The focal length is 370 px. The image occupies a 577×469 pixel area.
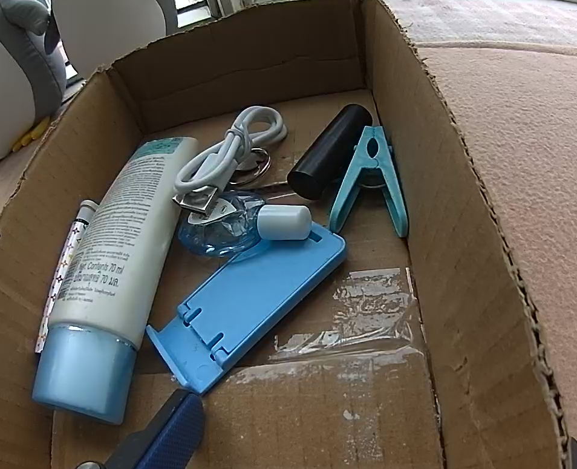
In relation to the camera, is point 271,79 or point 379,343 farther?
point 271,79

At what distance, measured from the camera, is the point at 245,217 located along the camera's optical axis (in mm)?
143

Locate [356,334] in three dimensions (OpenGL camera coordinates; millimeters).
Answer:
(22, -33, -120)

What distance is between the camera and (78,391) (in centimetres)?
10.3

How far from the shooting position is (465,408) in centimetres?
7.8

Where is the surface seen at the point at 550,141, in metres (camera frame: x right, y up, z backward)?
(0.136, 0.056, -0.162)

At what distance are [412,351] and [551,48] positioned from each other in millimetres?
285

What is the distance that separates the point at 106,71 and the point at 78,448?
0.201 metres

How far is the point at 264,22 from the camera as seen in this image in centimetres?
18.5

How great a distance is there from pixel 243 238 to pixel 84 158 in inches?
4.36

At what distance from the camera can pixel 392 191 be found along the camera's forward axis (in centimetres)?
13.9

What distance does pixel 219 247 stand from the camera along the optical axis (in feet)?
0.476

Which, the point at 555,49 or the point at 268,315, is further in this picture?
the point at 555,49

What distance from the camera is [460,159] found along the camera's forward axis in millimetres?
83

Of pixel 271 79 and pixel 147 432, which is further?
pixel 271 79

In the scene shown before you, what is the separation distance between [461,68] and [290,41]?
117 mm

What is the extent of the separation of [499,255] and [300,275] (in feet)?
0.250

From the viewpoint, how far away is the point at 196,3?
390 mm

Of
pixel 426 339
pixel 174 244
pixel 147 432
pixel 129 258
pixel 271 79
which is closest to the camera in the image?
pixel 147 432

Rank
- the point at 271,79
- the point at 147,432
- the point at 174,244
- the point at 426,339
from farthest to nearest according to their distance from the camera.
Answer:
the point at 271,79 → the point at 174,244 → the point at 426,339 → the point at 147,432

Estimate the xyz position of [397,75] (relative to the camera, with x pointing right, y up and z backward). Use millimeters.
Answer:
(42, 67, -141)

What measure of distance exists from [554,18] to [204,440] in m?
0.471

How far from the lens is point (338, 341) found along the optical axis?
12.0 centimetres
